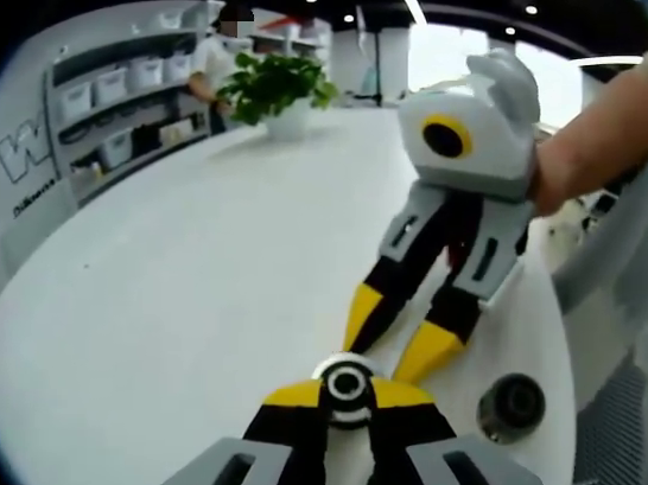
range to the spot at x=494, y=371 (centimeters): 12
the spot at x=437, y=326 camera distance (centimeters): 11
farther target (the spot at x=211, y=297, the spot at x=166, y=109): spot at x=166, y=109
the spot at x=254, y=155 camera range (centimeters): 60
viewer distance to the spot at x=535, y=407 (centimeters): 8
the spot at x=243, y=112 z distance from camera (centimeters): 65
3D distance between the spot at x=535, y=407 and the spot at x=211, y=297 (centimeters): 25
